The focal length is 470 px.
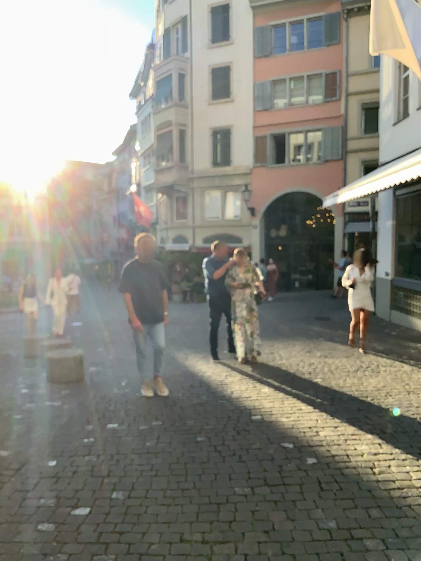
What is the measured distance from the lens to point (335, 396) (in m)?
4.93

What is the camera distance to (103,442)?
3820 mm

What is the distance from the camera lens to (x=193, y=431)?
4.04 m

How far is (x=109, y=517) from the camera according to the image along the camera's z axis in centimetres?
266

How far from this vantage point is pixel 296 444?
3.66 metres

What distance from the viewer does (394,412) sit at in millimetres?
4422

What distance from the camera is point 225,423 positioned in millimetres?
4234

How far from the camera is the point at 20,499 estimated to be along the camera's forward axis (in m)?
2.88

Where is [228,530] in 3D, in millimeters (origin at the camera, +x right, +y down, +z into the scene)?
(98, 1355, 2510)

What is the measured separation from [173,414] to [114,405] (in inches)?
26.8

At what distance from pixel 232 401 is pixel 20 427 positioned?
2.04 metres

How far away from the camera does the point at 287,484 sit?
300 cm

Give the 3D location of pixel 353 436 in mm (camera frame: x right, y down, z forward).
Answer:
(1153, 1301, 3814)

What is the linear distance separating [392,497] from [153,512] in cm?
140

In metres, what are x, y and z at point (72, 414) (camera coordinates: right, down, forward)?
(-1.31, 1.33, 4.52)
